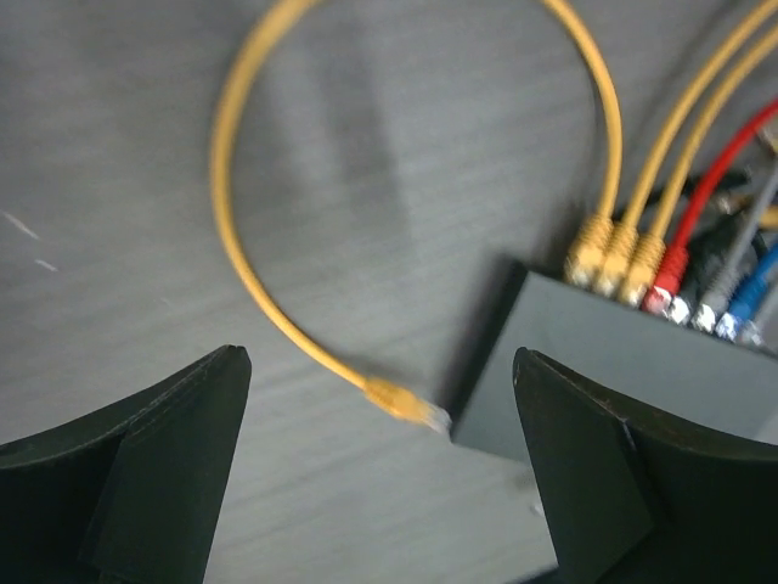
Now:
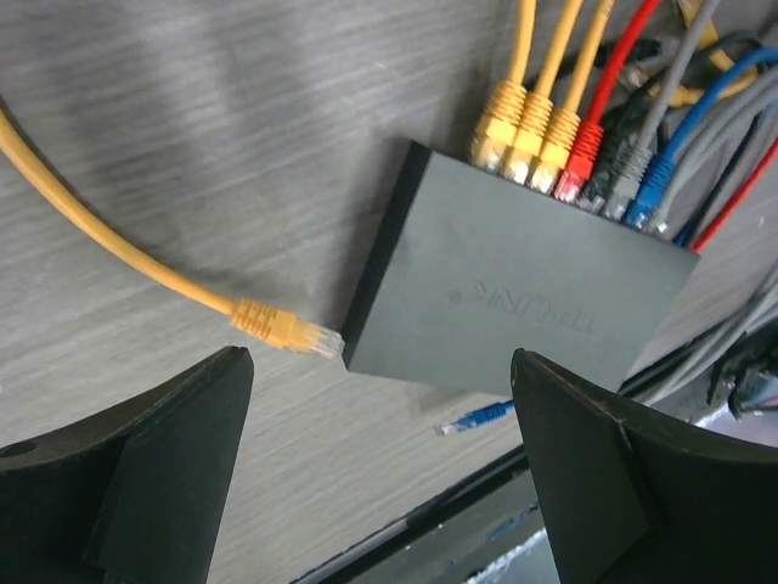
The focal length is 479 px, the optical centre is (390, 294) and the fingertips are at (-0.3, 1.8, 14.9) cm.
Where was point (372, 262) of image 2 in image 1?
[476, 357]
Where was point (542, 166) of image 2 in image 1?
[629, 283]
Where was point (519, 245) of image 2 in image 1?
[607, 350]
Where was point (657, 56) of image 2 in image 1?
[746, 184]
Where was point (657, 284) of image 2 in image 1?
[752, 391]
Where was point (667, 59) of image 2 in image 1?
[756, 186]
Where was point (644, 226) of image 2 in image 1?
[737, 338]
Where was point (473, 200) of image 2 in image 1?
[564, 311]
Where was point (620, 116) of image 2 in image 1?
[706, 240]
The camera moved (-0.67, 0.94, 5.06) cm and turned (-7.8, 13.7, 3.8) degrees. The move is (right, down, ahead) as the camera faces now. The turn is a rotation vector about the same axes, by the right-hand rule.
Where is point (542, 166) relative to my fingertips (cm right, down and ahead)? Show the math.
In image 1: (629, 283)
Lens distortion: small
Without the rotation = (629, 283) rotated by (7.8, -13.7, -3.8) degrees = (498, 209)
Parallax in x = 498 - 542 = -44 px
Pixels from centre = 498 - 390 = 108 px
Depth = (focal length × move right - pixels from centre × move ahead) / parallax = (479 × (-0.67) - 108 × 5.06) / (-44) = (-320.93 - 546.48) / (-44) = -867.41 / (-44) = 19.7 cm
Right of the camera = (x - centre x) × depth / focal length = (542 - 390) × 19.7 / 479 = 6.3 cm
Down from the camera = (y - centre y) × depth / focal length = (166 - 294) × 19.7 / 479 = -5.3 cm
From the fingertips = (right, down, depth) - fingertips = (6.3, -5.3, 19.7) - (-0.3, 1.8, 14.9) = (6.6, -7.1, 4.8) cm
Between the fingers? no
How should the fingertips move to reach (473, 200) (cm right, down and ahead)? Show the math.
In image 1: (564, 311)
Lens distortion: small
Without the rotation = (564, 311) rotated by (7.8, -13.7, -3.8) degrees = (442, 239)
Parallax in y = 239 - 200 = 39 px
Pixels from centre = 239 - 294 = -55 px
Depth = (focal length × move down - pixels from centre × move ahead) / parallax = (479 × 0.94 - (-55) × 5.06) / 39 = (450.26 - (-278.3)) / 39 = 728.56 / 39 = 18.7 cm
Right of the camera = (x - centre x) × depth / focal length = (473 - 390) × 18.7 / 479 = 3.2 cm
Down from the camera = (y - centre y) × depth / focal length = (200 - 294) × 18.7 / 479 = -3.7 cm
From the fingertips = (right, down, depth) - fingertips = (3.2, -3.7, 18.7) - (-0.3, 1.8, 14.9) = (3.5, -5.5, 3.8) cm
Between the fingers? no
